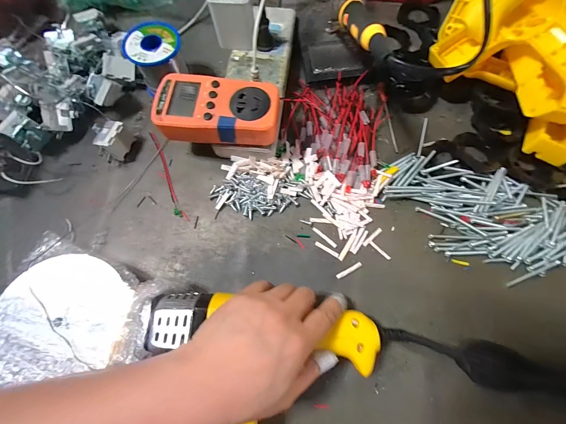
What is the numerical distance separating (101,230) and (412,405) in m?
0.367

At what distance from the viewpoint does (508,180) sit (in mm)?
300

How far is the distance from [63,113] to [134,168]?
10.6cm

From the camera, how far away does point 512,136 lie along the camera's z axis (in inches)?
12.05

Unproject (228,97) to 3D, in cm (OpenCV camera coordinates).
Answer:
(-5.7, -11.9, 26.5)

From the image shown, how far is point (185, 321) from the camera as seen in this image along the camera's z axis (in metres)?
0.216

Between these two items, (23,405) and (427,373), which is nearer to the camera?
(23,405)

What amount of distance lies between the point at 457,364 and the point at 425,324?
41 millimetres

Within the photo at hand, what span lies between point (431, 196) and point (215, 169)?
256mm

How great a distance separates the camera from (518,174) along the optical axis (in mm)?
296

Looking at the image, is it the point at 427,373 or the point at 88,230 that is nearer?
the point at 427,373

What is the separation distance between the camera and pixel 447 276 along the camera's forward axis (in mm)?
272

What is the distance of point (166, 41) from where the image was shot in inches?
11.61

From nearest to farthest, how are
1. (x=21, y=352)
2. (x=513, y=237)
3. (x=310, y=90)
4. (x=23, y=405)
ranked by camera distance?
(x=23, y=405)
(x=21, y=352)
(x=513, y=237)
(x=310, y=90)

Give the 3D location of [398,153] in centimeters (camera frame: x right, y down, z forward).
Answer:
(14.3, -7.3, 31.7)

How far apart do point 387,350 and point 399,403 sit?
45 millimetres

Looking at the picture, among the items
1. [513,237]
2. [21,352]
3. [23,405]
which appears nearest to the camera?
[23,405]

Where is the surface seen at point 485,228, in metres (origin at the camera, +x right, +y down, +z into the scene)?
(0.223, 0.018, 0.282)

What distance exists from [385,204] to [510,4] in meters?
0.244

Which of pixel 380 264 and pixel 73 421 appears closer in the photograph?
pixel 73 421

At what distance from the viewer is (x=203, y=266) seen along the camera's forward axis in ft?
0.911

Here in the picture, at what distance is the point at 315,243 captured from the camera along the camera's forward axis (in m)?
0.282

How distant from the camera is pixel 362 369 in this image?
224 mm
